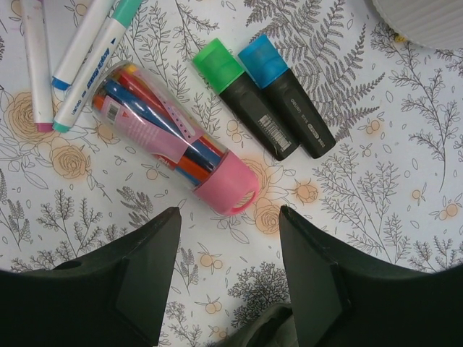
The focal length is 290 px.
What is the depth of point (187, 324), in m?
0.260
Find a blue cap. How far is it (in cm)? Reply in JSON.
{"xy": [261, 58], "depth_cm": 21.3}
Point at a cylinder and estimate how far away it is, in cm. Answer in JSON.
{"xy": [132, 103], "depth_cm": 18.0}
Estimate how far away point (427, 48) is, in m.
0.240
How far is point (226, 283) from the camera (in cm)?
25.7
